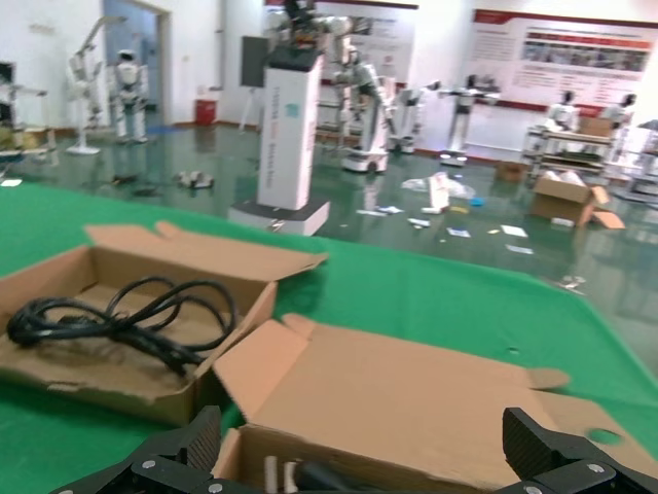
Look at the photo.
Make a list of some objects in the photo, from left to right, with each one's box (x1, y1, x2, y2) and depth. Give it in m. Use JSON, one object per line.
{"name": "open cardboard box", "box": [0, 222, 326, 424], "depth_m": 0.368}
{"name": "coiled black cable", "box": [7, 276, 237, 377], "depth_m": 0.370}
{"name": "humanoid robot", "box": [108, 49, 148, 143], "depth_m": 5.465}
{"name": "red box", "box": [195, 99, 217, 126], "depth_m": 6.808}
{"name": "open cardboard box", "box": [213, 315, 658, 492], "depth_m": 0.311}
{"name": "white robot pedestal", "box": [229, 46, 329, 236], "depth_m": 2.632}
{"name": "red white wall poster", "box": [264, 0, 418, 83], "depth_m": 6.436}
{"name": "black plastic part", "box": [268, 46, 322, 72], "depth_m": 2.397}
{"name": "humanoid robot", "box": [342, 54, 395, 173], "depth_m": 5.662}
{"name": "humanoid robot", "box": [389, 81, 441, 154], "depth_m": 6.481}
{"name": "humanoid robot", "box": [439, 75, 500, 167], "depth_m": 6.566}
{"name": "red white wall poster", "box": [466, 10, 658, 108], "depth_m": 6.055}
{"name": "open cardboard box", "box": [531, 177, 625, 230], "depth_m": 4.383}
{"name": "humanoid robot", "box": [544, 91, 580, 132], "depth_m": 5.918}
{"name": "humanoid robot", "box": [599, 94, 636, 162], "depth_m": 5.739}

